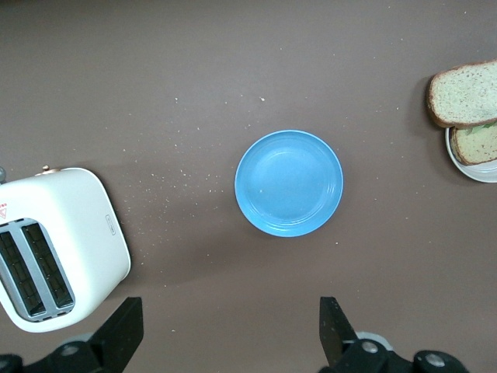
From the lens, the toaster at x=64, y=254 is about 41.3 cm away.
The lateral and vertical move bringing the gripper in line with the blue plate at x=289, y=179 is 8.1 cm right and 4.7 cm up.
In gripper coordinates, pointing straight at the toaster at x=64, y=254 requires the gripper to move down.
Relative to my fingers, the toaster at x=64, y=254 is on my left.
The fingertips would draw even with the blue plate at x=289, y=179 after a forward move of 40.6 cm.
